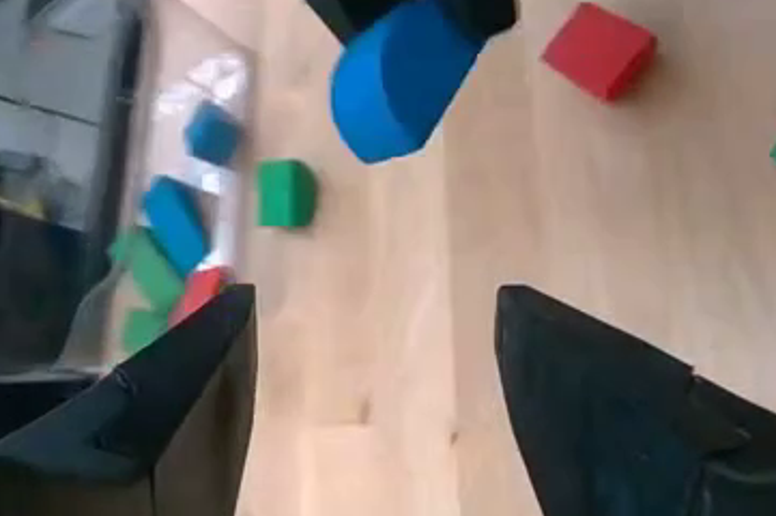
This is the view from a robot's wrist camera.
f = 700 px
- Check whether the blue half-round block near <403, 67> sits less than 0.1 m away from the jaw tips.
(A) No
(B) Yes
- (B) Yes
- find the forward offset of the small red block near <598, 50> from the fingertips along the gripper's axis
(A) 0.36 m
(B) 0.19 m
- (B) 0.19 m
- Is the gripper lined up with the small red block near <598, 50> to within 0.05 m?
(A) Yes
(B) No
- (B) No
